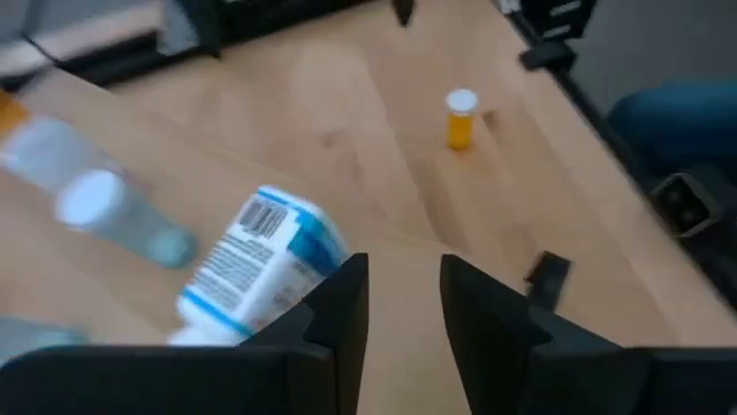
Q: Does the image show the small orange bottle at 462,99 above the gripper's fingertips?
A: Yes.
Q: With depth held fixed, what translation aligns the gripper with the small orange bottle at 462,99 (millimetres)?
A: Right 71 mm, up 35 mm.
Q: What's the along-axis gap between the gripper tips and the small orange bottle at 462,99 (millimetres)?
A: 254 mm.
